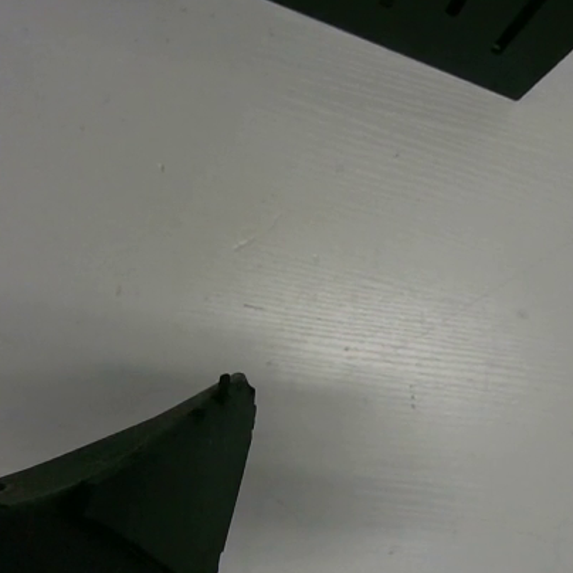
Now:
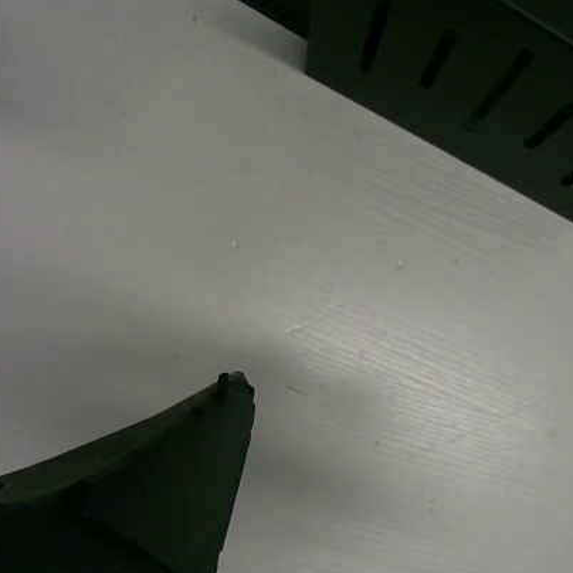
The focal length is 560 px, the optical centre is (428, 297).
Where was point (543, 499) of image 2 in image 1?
[522, 379]
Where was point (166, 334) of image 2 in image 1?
[103, 270]
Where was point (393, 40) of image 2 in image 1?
out of view
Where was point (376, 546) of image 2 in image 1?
[364, 449]
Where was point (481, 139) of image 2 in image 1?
[401, 15]
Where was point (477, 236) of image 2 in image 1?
[414, 125]
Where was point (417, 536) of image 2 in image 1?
[403, 433]
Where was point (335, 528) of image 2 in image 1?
[319, 438]
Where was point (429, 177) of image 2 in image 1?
[354, 70]
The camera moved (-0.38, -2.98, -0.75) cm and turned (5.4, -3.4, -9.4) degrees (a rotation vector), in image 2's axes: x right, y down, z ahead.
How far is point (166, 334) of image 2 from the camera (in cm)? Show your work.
In image 1: (103, 270)
Lens distortion: small
Corrected for the turn = (103, 270) rotated by (-5.4, 3.4, 9.4) degrees = (151, 274)
Parallax in y = 274 − 334 = -60 px
Pixels from centre = 274 − 297 = -23 px
Depth = (focal length × move down − pixels from centre × move ahead) / parallax = (560 × (-2.98) − (-23) × (-0.75)) / (-60) = (-1668.8 − 17.25) / (-60) = -1686.05 / (-60) = 28.1 cm
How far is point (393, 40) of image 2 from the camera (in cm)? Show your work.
In image 1: out of view, so can't triangulate
Depth by eye ≈ 24.8 cm
